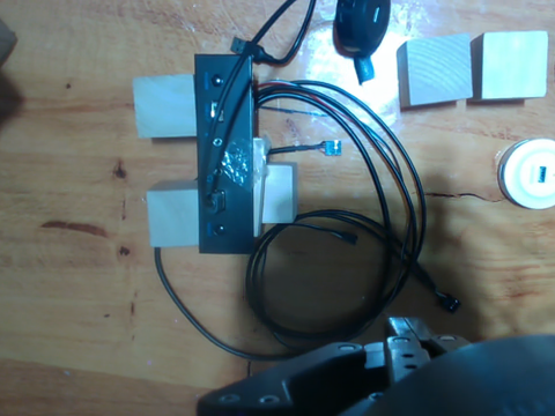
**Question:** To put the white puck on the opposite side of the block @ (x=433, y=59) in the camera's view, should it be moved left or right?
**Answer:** Left

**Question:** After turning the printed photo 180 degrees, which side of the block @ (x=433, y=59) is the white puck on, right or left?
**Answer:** Left

